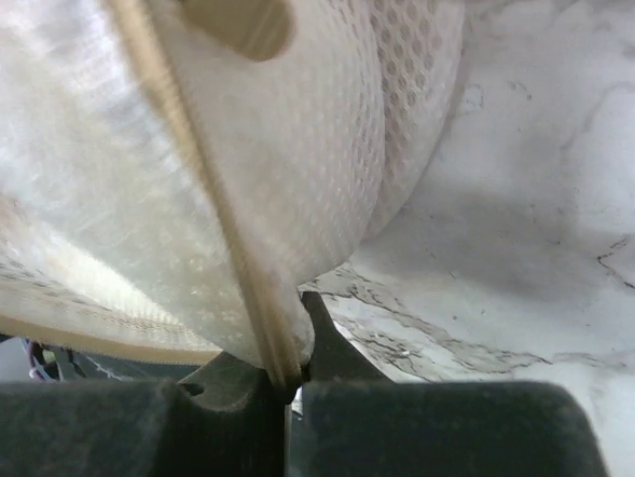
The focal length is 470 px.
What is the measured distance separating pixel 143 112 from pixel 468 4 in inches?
4.05

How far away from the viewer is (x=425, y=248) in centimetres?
16.7

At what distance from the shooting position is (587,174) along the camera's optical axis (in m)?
0.127

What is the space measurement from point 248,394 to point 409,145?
10.2 centimetres

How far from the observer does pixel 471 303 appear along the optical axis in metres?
0.163

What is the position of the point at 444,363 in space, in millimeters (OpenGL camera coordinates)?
(49, -48, -178)

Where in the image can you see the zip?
(245, 21)

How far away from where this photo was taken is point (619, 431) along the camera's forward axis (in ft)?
0.475

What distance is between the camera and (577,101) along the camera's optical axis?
12.3 cm

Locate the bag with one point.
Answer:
[333, 141]

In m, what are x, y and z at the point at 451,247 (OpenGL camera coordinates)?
(0.046, -0.003, -0.160)

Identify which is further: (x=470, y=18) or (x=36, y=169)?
(x=470, y=18)

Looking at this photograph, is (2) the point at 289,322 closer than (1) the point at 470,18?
Yes

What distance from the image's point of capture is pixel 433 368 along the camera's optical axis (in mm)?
182

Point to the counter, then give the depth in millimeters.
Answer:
(615, 194), 124 millimeters

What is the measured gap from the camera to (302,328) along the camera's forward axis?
98mm

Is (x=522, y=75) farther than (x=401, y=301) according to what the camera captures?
No

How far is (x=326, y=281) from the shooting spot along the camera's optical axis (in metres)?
0.203

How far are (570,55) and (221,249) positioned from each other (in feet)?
0.340

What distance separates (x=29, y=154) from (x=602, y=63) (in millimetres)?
129
